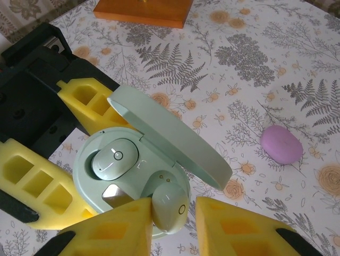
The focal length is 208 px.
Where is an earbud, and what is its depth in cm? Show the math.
Position in the image: (168, 204)
Edge pixels: (170, 183), (170, 233)
Size in pixels = 233 - 183 = 50 px
True size: about 2.1 cm
Depth = focal length * true size / size in pixels = 208 * 2.1 / 50 = 8.7 cm
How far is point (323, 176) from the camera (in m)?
0.293
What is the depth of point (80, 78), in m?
0.112
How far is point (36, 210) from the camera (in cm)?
9.1
